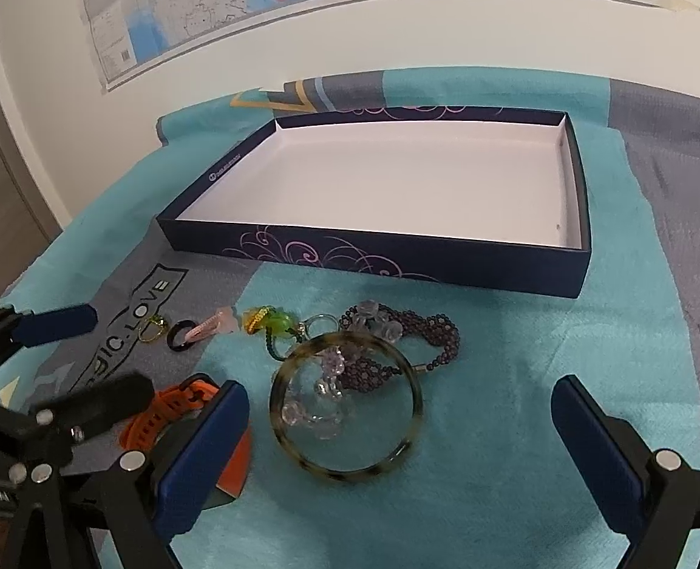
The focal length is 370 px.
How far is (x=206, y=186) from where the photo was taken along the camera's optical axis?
0.309 meters

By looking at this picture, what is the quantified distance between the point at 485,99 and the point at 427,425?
347 millimetres

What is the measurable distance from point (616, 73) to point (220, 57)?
1.720 ft

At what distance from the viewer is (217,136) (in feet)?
1.672

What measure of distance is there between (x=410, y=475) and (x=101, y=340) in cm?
23.2

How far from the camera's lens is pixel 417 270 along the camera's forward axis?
0.629 feet

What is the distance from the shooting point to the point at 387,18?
34.1 centimetres

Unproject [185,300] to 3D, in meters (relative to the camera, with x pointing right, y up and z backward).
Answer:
(-0.113, -0.011, -0.238)

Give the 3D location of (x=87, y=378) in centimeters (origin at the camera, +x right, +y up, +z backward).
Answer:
(-18.6, -6.5, -20.6)

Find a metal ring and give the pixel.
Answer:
(308,320)

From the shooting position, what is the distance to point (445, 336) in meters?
0.164

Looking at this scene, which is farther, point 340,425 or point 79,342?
point 79,342

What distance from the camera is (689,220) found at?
0.169m

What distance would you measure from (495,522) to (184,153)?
0.558 meters

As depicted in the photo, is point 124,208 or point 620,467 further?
point 124,208

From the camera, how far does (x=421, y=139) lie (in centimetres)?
31.2

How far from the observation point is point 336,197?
0.908 ft

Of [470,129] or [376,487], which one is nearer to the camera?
[376,487]
